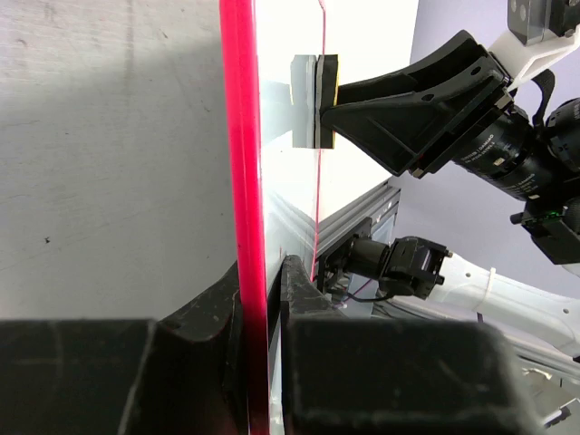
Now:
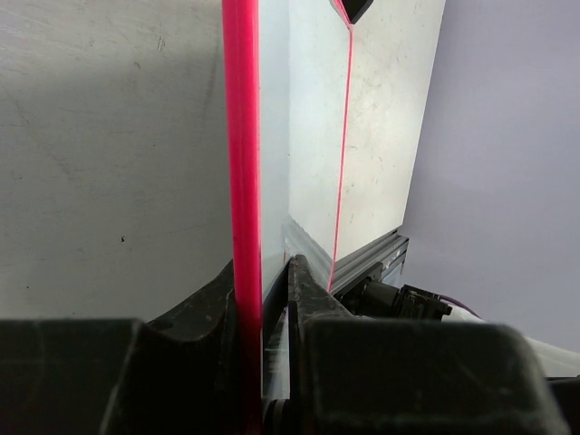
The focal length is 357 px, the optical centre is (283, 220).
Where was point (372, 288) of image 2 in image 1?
[360, 246]
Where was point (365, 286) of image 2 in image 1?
[352, 244]
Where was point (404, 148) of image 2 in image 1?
hidden
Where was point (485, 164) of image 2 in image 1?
hidden
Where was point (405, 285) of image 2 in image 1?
[396, 239]
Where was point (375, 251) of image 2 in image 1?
[364, 206]
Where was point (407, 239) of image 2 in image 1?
[399, 190]
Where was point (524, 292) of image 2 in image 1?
[518, 236]
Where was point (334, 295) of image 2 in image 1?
[321, 257]
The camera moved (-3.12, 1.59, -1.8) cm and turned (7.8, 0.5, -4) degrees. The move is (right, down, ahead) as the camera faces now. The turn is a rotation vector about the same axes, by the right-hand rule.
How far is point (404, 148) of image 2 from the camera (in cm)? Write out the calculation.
Same point in image 1: hidden, so can't triangulate
Depth by eye ≈ 65.3 cm
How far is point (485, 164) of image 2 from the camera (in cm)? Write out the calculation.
Same point in image 1: hidden, so can't triangulate
Depth by eye ≈ 72.5 cm
